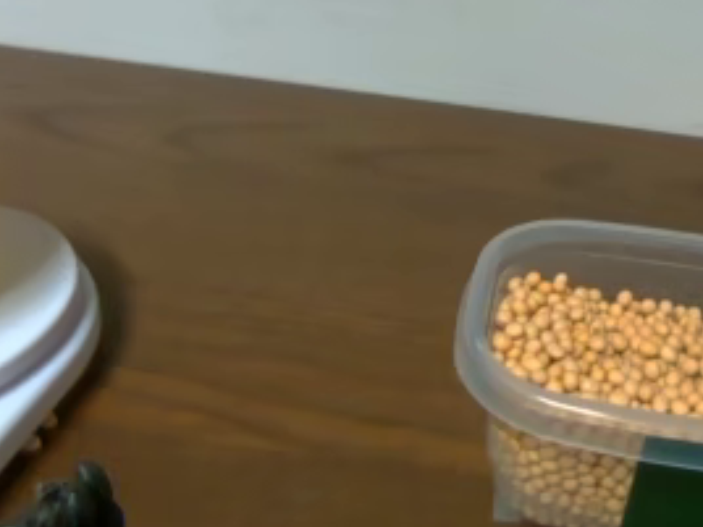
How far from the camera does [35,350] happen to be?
336mm

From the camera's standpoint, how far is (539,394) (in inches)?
9.65

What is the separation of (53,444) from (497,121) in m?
0.36

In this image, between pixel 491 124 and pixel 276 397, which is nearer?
pixel 276 397

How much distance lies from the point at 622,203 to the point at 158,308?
0.27 m

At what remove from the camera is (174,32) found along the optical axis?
63.7cm

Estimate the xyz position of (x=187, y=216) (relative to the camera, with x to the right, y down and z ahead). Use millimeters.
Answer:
(-83, -25, 479)

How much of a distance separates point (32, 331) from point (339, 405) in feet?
0.38

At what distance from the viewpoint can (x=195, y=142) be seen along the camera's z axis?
0.56 meters

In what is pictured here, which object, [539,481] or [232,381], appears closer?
[539,481]

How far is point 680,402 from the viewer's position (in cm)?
26.5

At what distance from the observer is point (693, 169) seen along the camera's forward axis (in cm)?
53.3

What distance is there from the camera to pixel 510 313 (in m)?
0.30

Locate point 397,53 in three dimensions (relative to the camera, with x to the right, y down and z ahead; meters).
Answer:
(0.035, -0.148, 0.603)

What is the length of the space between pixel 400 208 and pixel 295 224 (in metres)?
0.06

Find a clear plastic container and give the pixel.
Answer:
(691, 397)

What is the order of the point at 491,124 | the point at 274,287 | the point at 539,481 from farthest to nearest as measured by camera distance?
the point at 491,124 → the point at 274,287 → the point at 539,481

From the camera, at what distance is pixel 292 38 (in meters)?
0.62
